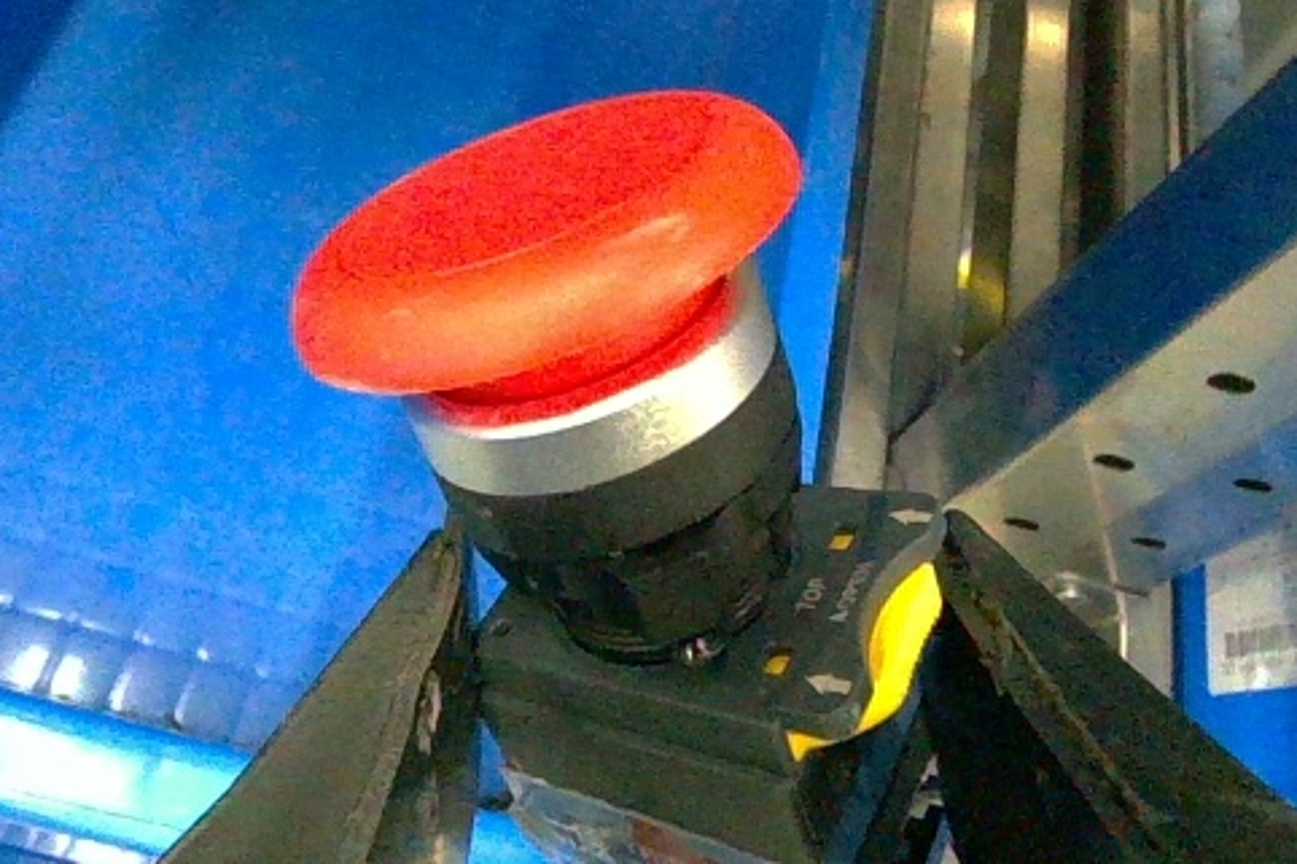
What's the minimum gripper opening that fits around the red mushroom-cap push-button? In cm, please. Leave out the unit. 3.3
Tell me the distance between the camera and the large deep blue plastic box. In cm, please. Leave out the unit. 43.2
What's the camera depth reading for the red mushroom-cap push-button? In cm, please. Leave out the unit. 6.8
